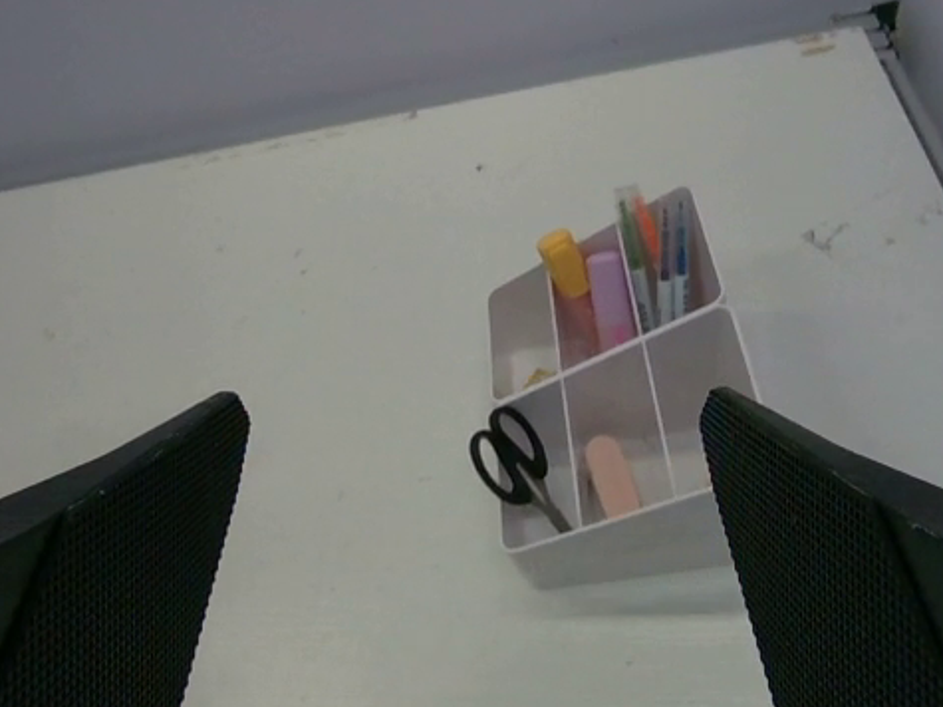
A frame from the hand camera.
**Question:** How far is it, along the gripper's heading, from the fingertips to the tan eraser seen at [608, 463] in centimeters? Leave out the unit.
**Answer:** 13.7

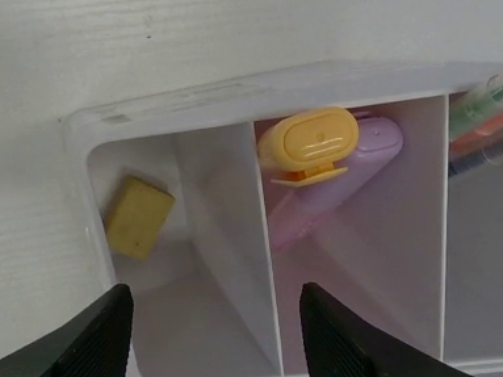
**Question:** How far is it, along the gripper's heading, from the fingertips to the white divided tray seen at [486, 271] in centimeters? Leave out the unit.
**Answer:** 3.4

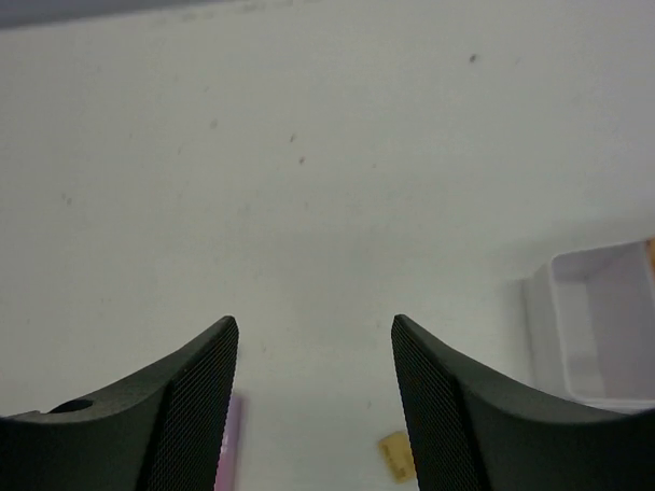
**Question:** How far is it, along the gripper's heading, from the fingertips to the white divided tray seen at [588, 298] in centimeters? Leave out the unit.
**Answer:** 10.3

